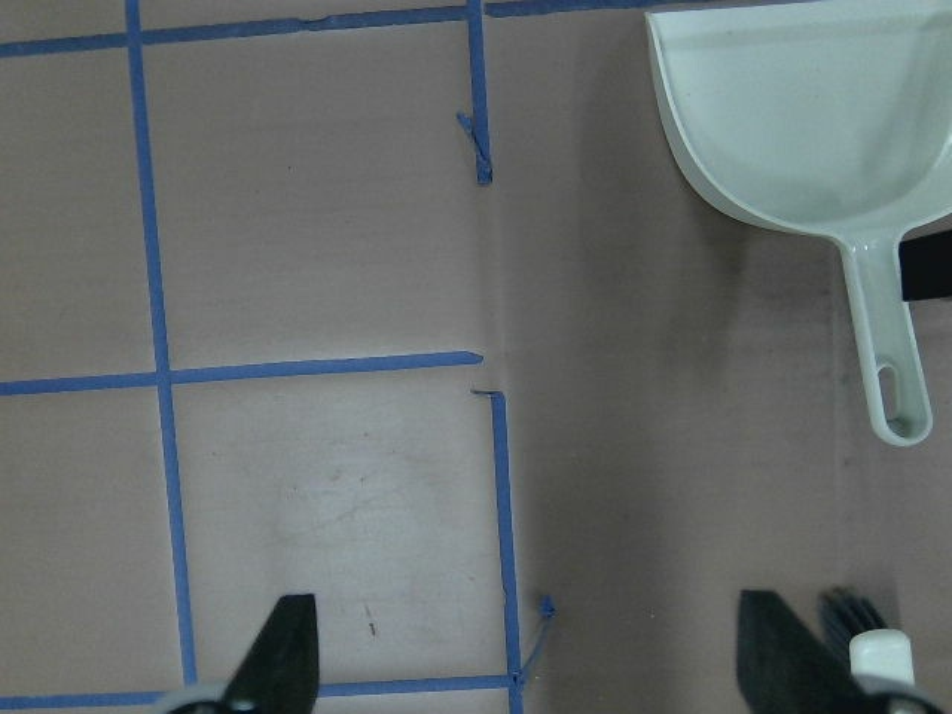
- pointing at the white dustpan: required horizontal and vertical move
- 8.4in to the right, 7.6in up.
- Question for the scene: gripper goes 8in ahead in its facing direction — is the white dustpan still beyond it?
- Yes.
